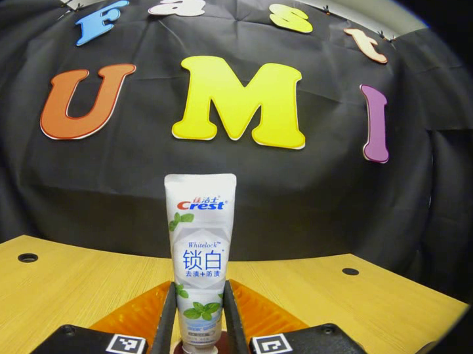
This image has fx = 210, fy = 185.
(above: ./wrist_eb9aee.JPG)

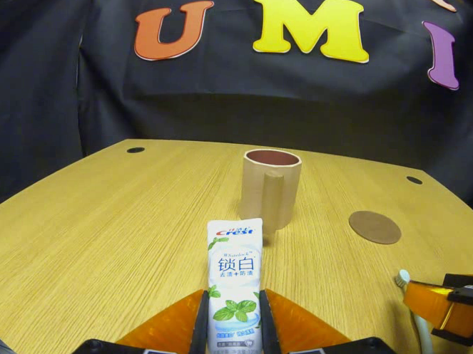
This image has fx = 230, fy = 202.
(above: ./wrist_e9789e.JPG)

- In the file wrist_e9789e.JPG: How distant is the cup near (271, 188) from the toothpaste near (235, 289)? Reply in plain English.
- Looks like 14.1 cm.
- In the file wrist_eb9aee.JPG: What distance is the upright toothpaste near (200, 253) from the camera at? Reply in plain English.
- About 10.3 cm.
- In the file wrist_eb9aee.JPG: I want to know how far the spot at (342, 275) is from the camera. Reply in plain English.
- Around 41.4 cm.
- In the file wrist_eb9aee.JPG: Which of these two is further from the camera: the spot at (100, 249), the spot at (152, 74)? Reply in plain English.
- My answer is the spot at (152, 74).
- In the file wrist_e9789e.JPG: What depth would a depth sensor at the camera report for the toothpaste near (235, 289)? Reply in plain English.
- 12.1 cm, roughly.
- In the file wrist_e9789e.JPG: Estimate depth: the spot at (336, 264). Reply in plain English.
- It's 22.6 cm away.
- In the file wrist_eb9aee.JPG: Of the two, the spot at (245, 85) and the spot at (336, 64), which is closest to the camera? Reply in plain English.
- I'd say the spot at (245, 85).
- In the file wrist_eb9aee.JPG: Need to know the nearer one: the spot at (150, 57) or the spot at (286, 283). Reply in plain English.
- The spot at (286, 283) is the nearer one.
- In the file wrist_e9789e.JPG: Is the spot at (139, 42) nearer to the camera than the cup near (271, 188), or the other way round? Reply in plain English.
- The cup near (271, 188) is closest.
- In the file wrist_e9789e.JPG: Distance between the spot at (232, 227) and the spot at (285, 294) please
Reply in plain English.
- It's about 10.5 cm.
